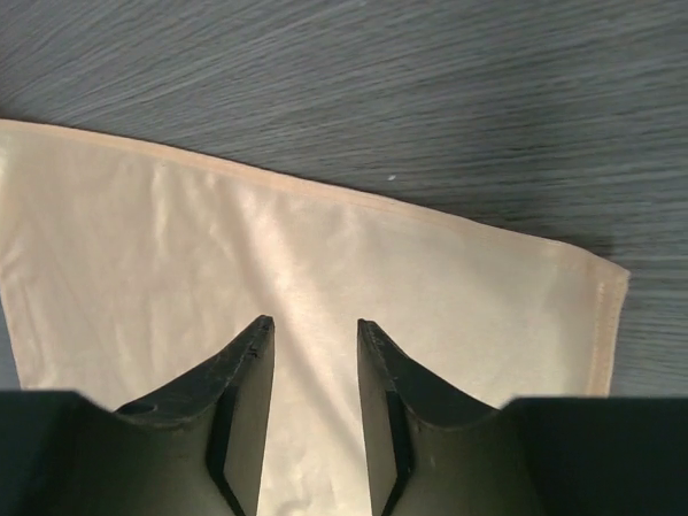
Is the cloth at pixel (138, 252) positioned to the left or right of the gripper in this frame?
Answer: Should be left.
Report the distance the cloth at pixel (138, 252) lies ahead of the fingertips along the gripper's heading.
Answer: Roughly 11.5 centimeters ahead of the tips.
